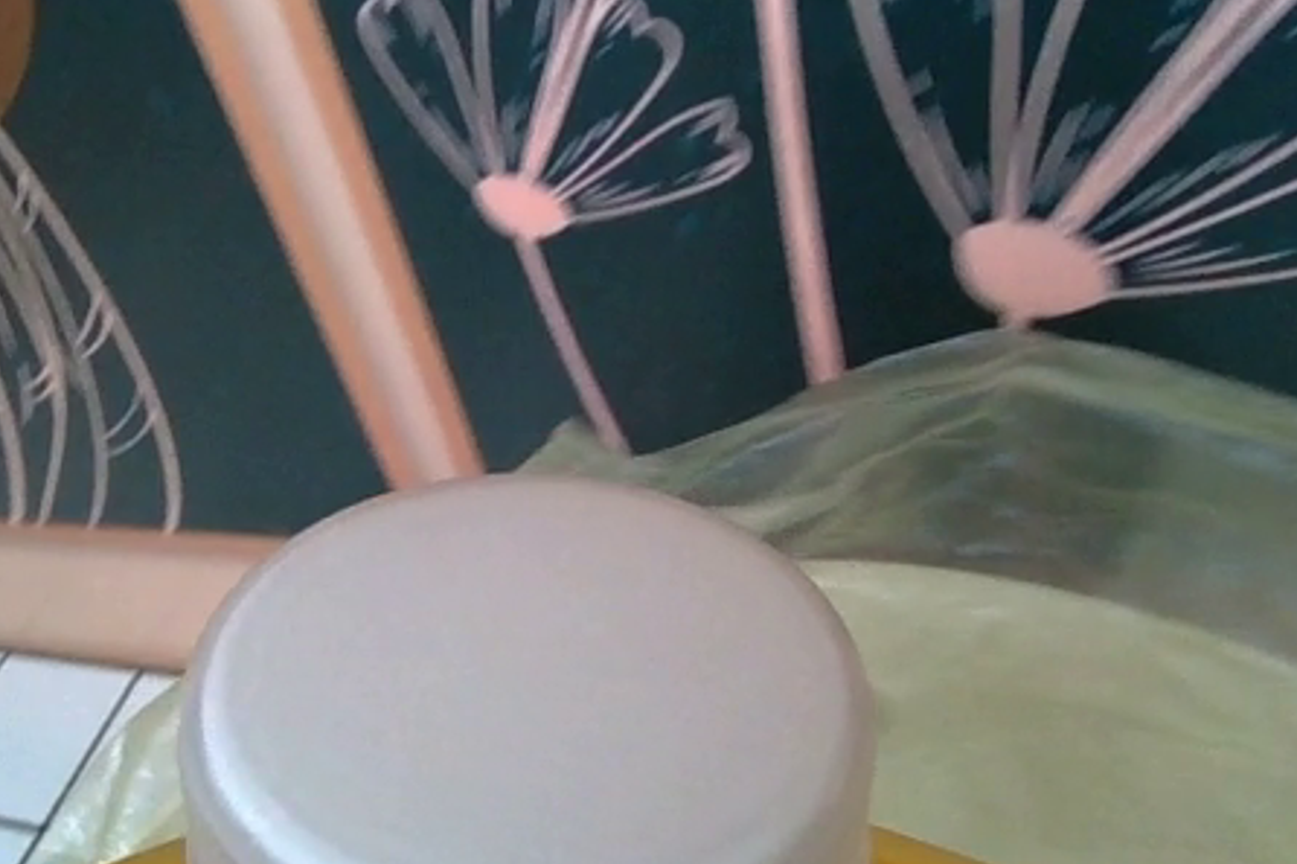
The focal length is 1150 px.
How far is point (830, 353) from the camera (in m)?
0.36
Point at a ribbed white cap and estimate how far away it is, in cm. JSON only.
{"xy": [527, 740], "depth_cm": 6.0}
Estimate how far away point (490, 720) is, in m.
0.06
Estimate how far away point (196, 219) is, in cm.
40.0
